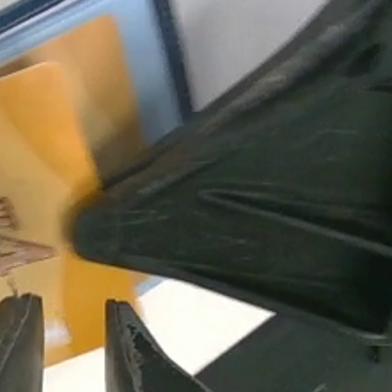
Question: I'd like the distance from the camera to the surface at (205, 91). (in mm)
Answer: approximately 225 mm

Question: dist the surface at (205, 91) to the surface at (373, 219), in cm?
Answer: approximately 8.1 cm

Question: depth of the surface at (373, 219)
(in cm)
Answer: approximately 16.5 cm

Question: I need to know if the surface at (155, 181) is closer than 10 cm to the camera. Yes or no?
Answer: no

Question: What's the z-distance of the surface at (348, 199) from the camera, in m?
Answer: approximately 0.164 m

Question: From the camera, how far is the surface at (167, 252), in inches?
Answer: approximately 6.7 in

